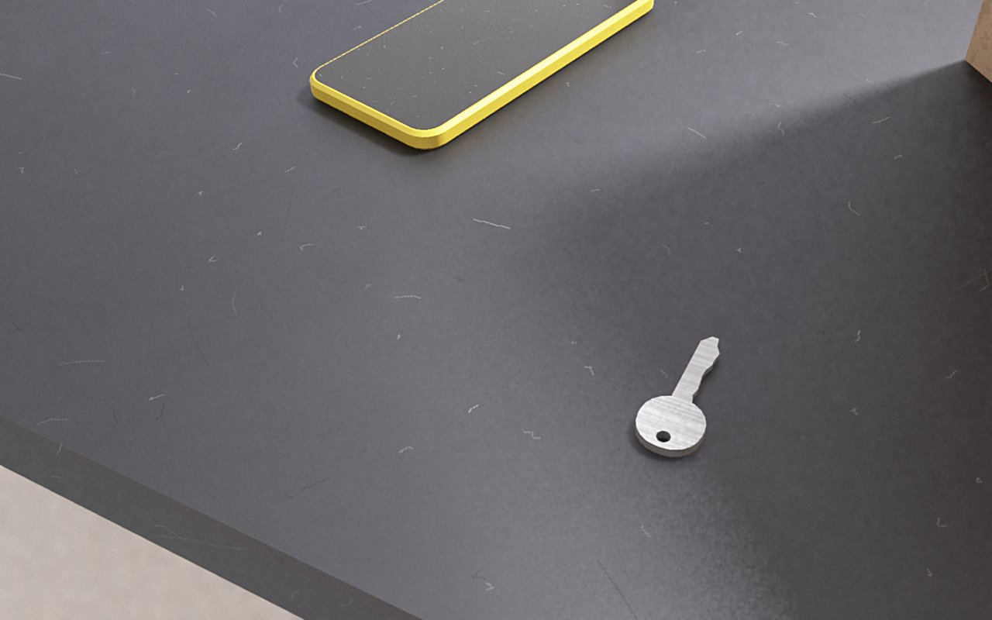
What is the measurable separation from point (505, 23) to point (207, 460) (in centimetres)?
23.3

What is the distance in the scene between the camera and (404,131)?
370 mm

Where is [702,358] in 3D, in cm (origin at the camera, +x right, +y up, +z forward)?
(5.9, -1.4, 28.8)

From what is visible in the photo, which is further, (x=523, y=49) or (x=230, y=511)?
(x=523, y=49)

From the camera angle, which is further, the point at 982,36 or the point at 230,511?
the point at 982,36

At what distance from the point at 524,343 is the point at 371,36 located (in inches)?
7.73

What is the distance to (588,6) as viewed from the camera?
42.9 cm

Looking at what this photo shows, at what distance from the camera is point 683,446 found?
265 mm

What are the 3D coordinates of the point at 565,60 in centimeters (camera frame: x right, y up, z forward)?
(2.8, 10.0, 40.7)

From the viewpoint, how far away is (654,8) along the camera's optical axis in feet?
1.453

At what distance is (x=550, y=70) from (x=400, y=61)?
0.197ft

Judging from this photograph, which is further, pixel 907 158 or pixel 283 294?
pixel 907 158

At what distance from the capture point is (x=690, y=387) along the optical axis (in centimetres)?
28.0

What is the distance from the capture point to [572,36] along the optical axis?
16.19 inches

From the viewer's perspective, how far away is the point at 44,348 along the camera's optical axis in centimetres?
30.6

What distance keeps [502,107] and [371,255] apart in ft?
0.314

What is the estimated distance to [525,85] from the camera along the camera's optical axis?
394mm

